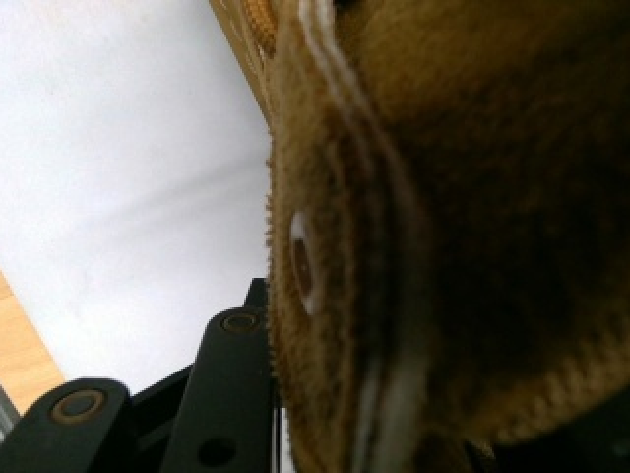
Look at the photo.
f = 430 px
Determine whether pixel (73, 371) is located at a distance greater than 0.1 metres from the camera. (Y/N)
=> Y
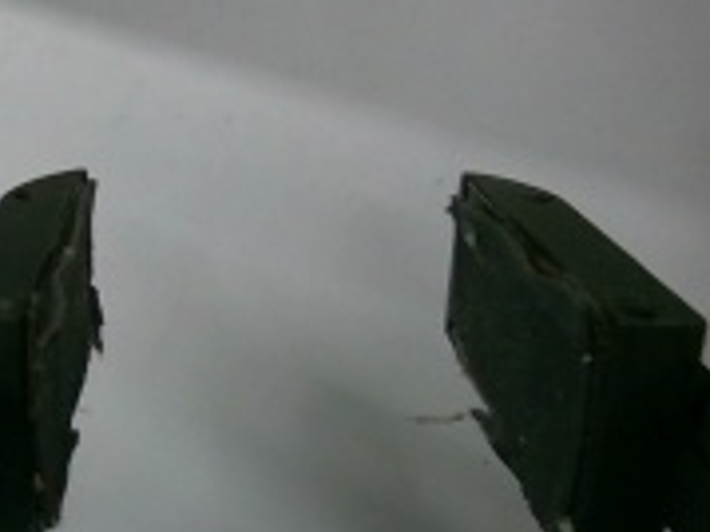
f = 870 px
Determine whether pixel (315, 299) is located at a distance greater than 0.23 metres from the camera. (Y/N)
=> N
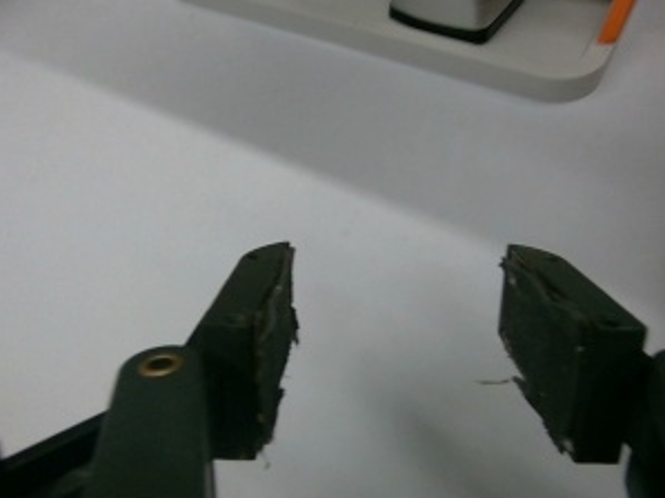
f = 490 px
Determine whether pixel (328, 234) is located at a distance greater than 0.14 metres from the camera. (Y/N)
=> Y
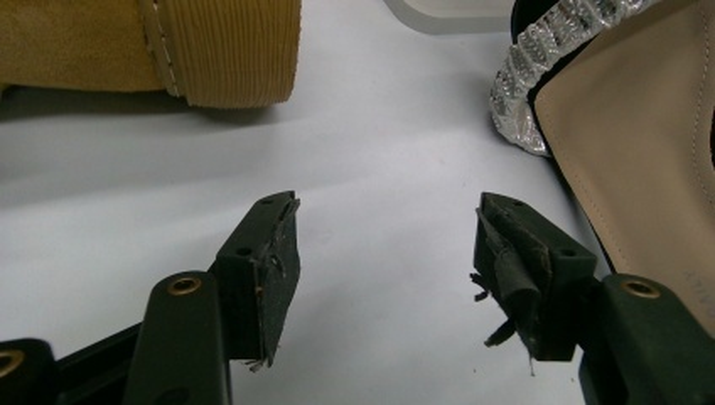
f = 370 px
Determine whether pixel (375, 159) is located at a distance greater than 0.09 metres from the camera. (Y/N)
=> Y
